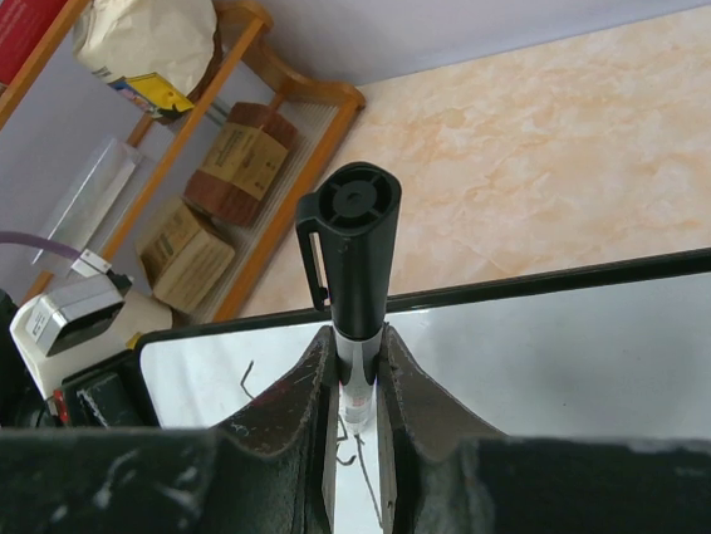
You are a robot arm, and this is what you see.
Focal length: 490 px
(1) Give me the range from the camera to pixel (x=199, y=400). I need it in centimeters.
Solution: Roughly 28.3 cm.
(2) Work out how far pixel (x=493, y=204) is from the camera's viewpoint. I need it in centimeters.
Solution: Roughly 44.4 cm from the viewpoint.
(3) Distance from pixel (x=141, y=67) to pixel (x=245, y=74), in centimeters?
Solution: About 22.2 cm.
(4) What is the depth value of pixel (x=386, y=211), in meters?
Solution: Close to 0.075 m.
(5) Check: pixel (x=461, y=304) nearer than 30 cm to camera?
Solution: Yes
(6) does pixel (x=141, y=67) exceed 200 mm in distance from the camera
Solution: Yes
